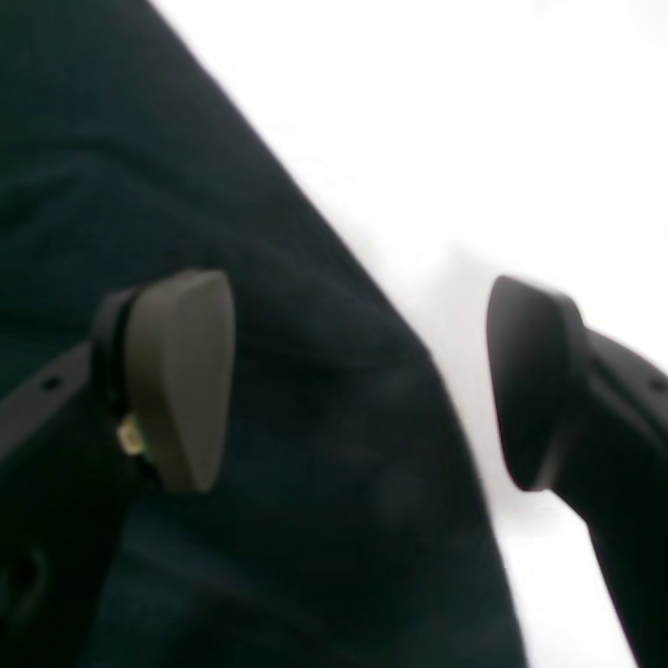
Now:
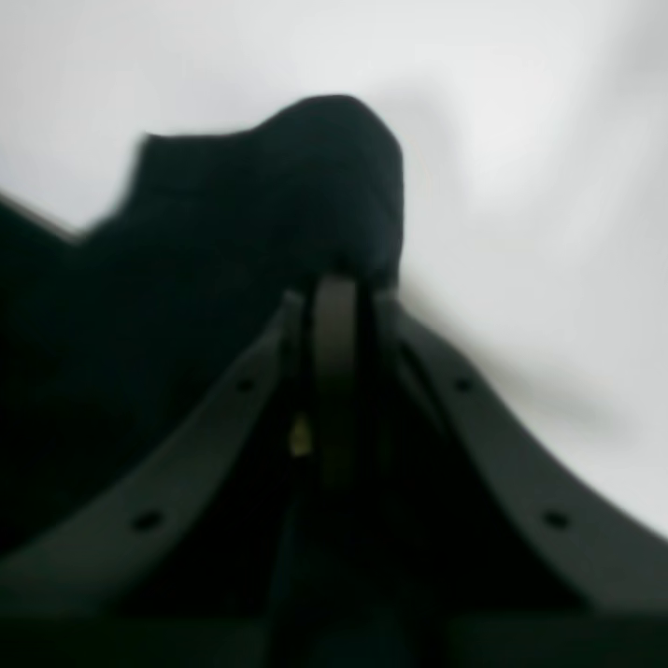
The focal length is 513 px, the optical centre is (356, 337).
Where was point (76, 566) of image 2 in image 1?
on the gripper
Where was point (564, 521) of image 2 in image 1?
on the gripper
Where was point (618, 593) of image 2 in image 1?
on the gripper
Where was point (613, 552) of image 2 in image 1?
on the gripper
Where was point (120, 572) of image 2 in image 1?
on the gripper
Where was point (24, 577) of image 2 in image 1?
on the gripper
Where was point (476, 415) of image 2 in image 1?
on the gripper
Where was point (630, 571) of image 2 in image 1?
on the gripper
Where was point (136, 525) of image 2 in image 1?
on the gripper
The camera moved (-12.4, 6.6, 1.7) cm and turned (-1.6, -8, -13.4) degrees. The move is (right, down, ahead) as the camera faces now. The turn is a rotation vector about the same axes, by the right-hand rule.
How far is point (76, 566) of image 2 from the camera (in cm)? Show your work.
In image 1: it moves with the camera, so can't triangulate
Depth by eye ≈ 5.1 cm
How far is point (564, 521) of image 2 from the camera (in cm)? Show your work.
In image 1: it moves with the camera, so can't triangulate
Depth by eye ≈ 5.8 cm
